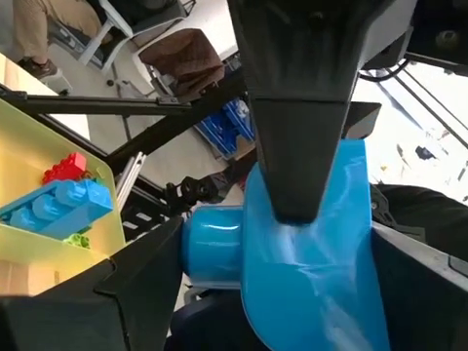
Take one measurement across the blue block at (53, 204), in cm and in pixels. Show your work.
Real size ≈ 6.3 cm
Endpoints: (44, 186), (68, 235)
Apparent size = √((68 − 44)² + (235 − 186)²) = 55 px
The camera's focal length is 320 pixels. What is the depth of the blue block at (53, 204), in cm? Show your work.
Distance = focal length × real size ÷ apparent size = 320 × 6.3 ÷ 55 = 36.7 cm
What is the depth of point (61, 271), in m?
0.417
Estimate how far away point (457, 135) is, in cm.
277.6
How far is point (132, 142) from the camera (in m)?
0.591
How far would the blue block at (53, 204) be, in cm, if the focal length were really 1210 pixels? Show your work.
Distance = focal length × real size ÷ apparent size = 1210 × 6.3 ÷ 55 = 138.6 cm
